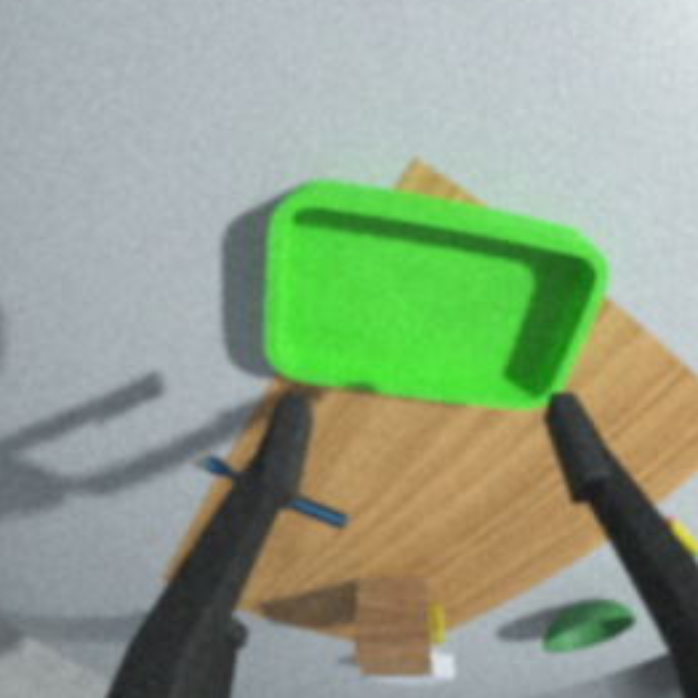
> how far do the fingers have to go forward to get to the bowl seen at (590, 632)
5.7 cm
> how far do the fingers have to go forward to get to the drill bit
6.2 cm
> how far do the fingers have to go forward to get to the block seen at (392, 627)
2.6 cm
